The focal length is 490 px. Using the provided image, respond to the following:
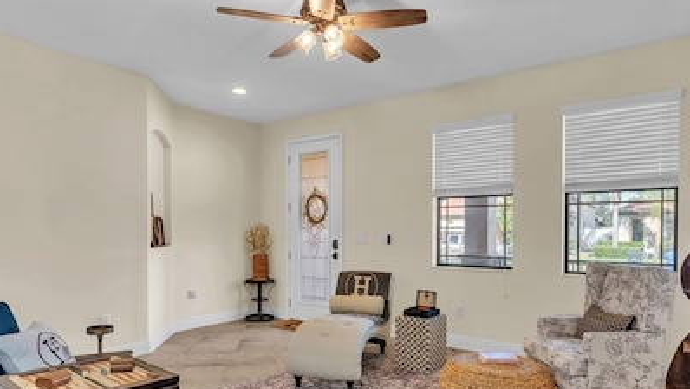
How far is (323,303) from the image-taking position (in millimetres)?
6394

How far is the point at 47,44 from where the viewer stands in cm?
424

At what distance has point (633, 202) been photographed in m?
4.14

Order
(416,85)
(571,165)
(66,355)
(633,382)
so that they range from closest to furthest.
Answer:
(66,355) < (633,382) < (571,165) < (416,85)

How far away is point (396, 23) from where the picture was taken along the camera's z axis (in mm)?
2929

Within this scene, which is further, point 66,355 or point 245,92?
point 245,92

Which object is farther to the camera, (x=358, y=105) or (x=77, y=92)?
(x=358, y=105)

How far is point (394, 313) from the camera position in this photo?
5577mm

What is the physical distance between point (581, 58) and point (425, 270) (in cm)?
250

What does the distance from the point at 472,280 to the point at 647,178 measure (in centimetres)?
181

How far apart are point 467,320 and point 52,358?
3771mm

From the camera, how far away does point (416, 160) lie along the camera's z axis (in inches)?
215

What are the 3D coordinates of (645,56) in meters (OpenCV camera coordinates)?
(2.47, -1.12, 4.09)

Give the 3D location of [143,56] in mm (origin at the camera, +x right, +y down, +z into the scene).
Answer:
(-1752, -1184, 4465)

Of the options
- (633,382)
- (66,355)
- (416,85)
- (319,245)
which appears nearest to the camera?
(66,355)

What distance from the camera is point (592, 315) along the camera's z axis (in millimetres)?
3426

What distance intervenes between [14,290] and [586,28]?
491 cm

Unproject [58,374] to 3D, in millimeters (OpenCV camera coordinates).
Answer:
(-1155, 728, 1960)

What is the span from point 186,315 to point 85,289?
69.1 inches

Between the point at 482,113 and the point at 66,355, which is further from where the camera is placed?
the point at 482,113

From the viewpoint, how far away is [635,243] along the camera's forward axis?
4118 millimetres

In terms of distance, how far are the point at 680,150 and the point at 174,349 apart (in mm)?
4925

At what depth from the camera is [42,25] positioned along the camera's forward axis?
387 centimetres
